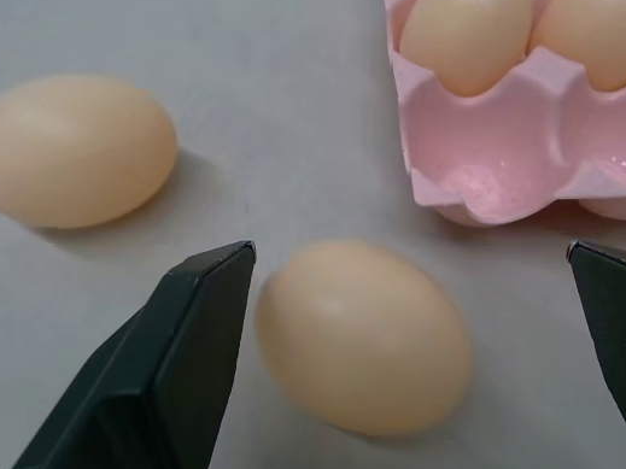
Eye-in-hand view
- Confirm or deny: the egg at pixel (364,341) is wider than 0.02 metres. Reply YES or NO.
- YES
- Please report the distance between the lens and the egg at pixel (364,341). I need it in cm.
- ~8.9 centimetres
